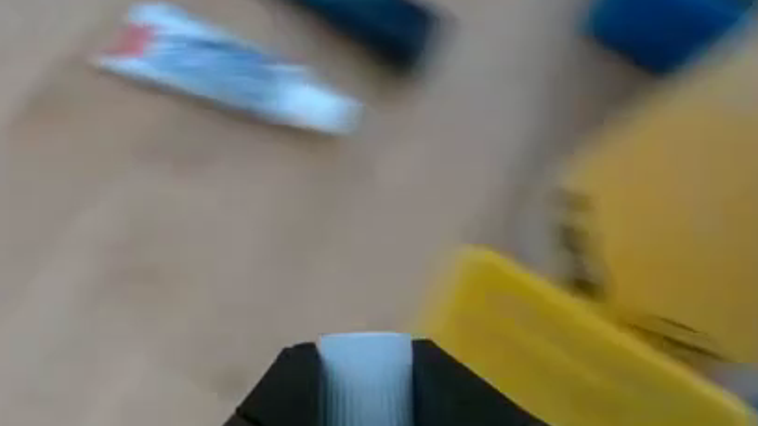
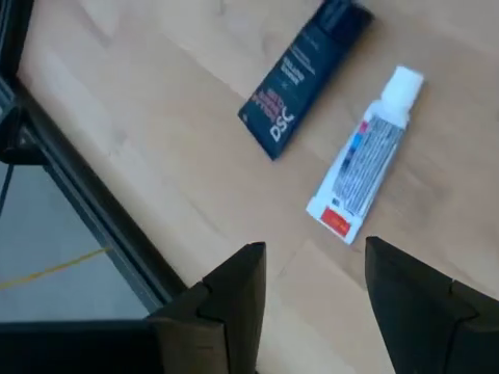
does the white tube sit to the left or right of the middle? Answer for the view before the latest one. Left.
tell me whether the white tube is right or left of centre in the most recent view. Right.
